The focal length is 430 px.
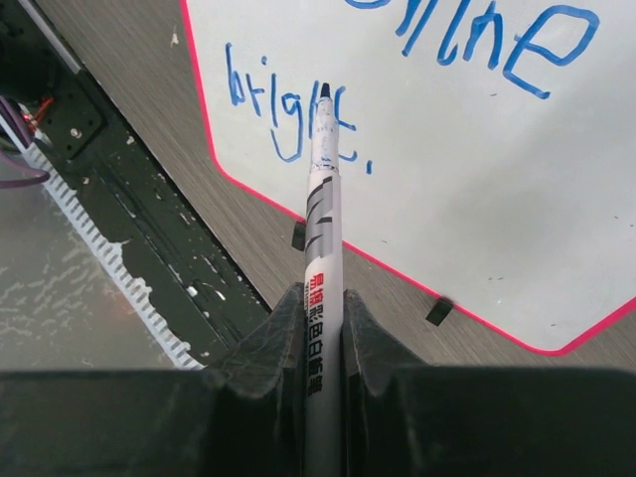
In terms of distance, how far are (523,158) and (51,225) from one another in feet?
1.679

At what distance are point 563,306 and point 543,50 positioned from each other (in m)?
0.177

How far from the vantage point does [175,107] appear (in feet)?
1.508

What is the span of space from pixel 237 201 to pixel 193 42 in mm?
166

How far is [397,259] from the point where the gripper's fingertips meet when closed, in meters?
0.220

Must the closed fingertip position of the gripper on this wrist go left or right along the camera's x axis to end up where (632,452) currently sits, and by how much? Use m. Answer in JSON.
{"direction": "right", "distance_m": 0.020}

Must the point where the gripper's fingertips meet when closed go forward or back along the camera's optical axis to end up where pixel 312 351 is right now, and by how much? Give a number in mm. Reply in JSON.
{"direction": "back", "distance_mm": 46}

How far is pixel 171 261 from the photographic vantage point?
0.472 m

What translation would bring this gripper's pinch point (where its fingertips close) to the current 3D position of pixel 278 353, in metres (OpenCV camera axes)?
(-0.011, 0.004, -0.061)

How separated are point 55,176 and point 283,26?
38.2cm

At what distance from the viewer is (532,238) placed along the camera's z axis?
262 mm

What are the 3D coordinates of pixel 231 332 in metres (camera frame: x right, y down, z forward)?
(-0.092, 0.100, 0.458)

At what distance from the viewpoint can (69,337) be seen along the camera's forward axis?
517 mm

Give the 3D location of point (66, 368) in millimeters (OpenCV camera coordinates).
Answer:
(-301, 156, 521)

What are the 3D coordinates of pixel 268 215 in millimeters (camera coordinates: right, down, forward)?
(-49, -23, 437)

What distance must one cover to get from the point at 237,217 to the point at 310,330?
35.3 cm

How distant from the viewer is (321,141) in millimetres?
130

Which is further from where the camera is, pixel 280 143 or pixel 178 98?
pixel 178 98

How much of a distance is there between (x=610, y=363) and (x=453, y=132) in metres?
0.265

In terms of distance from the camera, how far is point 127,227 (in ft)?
1.588

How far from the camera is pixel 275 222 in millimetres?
435

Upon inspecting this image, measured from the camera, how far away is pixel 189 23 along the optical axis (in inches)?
12.05

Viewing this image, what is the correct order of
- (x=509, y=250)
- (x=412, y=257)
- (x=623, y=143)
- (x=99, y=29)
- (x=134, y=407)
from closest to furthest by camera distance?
(x=134, y=407) → (x=623, y=143) → (x=509, y=250) → (x=412, y=257) → (x=99, y=29)

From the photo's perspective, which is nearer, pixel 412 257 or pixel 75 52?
pixel 412 257

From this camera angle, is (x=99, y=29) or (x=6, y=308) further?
(x=6, y=308)

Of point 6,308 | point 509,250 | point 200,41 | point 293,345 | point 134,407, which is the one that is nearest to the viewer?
point 134,407

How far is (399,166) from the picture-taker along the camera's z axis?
0.284 meters
